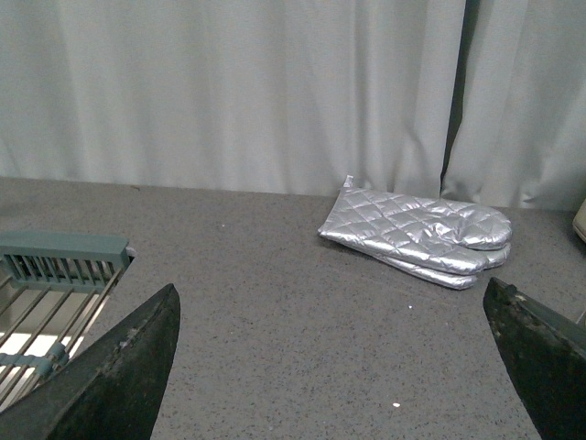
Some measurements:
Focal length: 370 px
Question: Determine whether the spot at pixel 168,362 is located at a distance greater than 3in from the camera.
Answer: yep

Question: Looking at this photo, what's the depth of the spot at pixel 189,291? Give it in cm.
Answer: 45cm

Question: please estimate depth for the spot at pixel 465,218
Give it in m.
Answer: 0.54m

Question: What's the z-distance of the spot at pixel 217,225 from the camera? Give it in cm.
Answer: 57cm

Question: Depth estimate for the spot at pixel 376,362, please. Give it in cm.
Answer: 38cm

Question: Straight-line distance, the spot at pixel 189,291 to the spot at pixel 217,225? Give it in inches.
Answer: 6in

